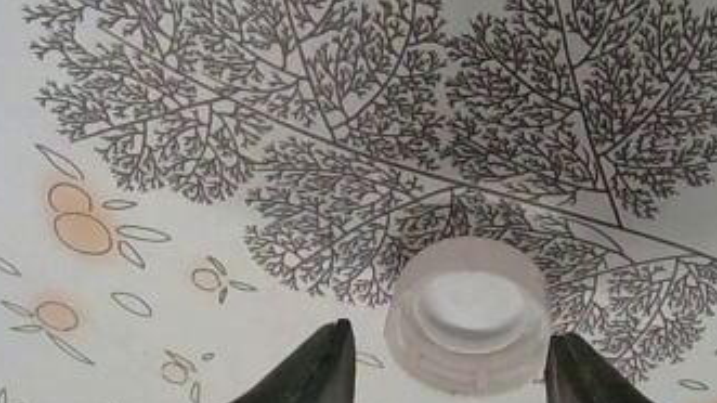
The physical width of the white bottle cap at pixel (466, 328) comes out to 0.03 m.
The depth of the white bottle cap at pixel (466, 328) is 0.15 m.
